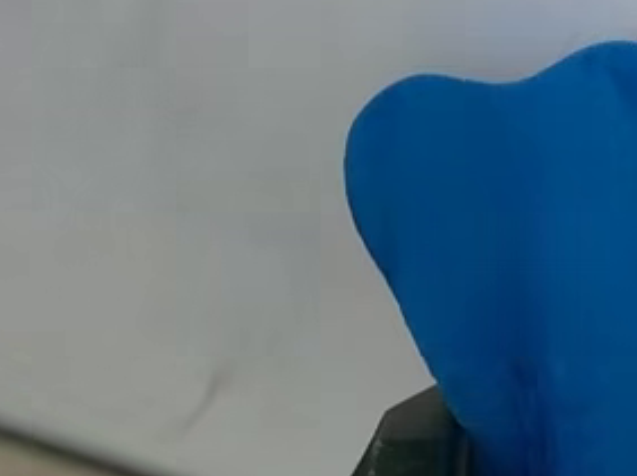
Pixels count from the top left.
From the viewpoint of this photo, the blue eraser located at (545, 346) is 80mm away.
The surface at (631, 323) lies at roughly 78mm from the camera.
In camera coordinates, the surface at (195, 71) has a depth of 117mm.
Seen from the camera, the surface at (159, 402) lies at a depth of 153mm.
Of the surface at (432, 210) and the surface at (170, 393), the lower depth value goes to the surface at (432, 210).
Looking through the camera, the surface at (387, 427) is about 84mm away.
The surface at (428, 427) lies at roughly 82mm from the camera.
